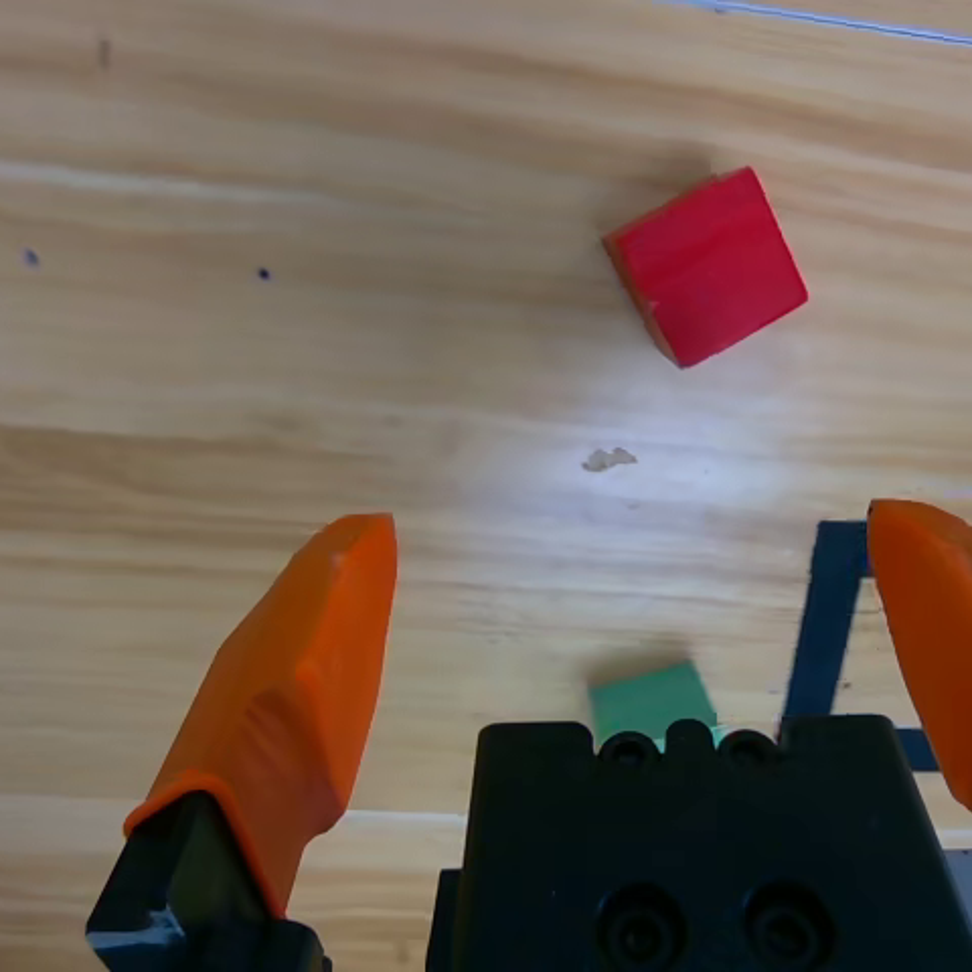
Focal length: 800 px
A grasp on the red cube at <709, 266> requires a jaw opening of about 4.3 centimetres.
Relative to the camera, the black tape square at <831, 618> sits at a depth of 29.2 centimetres.
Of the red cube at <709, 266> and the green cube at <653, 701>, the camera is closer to the red cube.
